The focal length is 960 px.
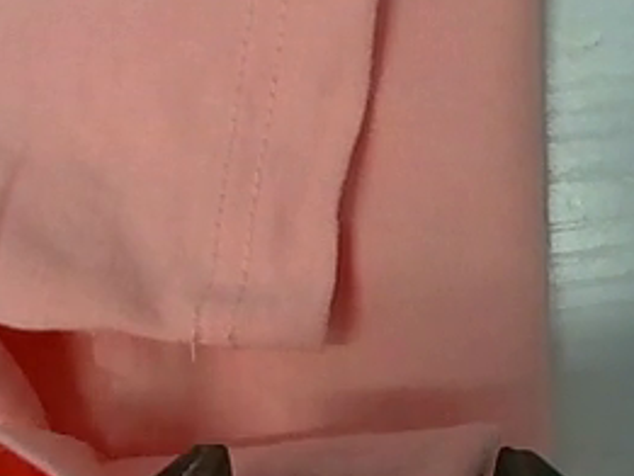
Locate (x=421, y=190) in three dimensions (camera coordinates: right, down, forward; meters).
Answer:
(0.018, -0.008, 0.169)

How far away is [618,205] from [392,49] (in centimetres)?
4.7

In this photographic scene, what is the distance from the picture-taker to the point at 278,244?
0.174 m

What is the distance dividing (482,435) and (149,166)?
0.078 metres

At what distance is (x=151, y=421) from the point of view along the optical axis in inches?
7.18

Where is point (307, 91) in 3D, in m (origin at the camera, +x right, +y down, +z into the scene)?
(-0.001, -0.025, 0.172)

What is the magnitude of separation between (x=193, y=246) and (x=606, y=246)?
7.4 centimetres

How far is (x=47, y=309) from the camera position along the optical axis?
180 mm

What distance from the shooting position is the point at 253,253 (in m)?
0.175

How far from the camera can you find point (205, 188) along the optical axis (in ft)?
0.584

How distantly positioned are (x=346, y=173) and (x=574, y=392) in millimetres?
56

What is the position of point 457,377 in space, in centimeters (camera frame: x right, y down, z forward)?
(2.5, 2.5, 16.8)

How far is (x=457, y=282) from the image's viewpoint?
0.168 metres

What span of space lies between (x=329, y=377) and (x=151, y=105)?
2.35 inches

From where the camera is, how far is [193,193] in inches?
7.04

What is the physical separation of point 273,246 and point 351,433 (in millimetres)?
37

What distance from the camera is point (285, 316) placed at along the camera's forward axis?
17.4 centimetres

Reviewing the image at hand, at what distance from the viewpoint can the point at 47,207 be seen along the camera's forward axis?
0.611 ft
